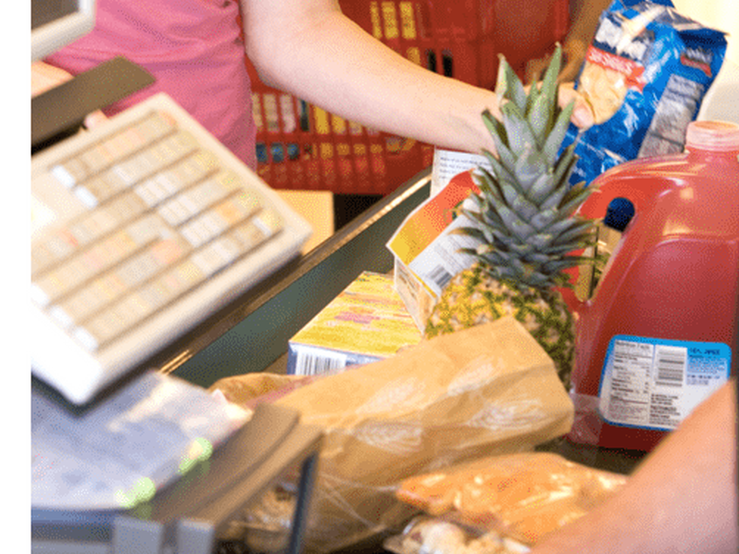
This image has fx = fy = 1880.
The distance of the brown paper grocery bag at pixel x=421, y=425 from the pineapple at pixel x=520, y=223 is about 0.7 ft.
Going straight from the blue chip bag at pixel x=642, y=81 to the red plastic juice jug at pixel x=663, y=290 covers 0.7 ft.
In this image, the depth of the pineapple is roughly 4.8 ft.
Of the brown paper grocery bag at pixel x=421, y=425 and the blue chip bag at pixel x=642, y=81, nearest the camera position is the brown paper grocery bag.
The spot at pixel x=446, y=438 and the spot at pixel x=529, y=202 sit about 0.7 ft from each other.
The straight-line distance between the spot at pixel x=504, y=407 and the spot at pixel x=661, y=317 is 0.6 ft.
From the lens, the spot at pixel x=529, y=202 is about 4.8 ft away.
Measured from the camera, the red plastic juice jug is 4.9 ft away.
